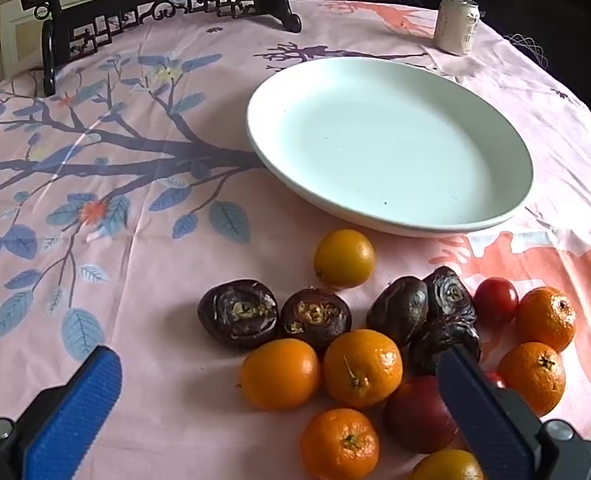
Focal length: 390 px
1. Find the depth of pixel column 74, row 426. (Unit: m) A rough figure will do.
Maybe 0.08 m.
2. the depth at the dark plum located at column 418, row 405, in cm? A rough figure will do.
It's about 17 cm away.
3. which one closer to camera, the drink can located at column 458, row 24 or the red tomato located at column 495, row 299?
The red tomato is the nearer one.
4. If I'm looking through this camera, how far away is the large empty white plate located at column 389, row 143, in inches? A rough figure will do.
Around 13 in.
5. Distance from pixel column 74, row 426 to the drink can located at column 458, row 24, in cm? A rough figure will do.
About 63 cm, straight-line.
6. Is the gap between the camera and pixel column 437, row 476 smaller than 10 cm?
no
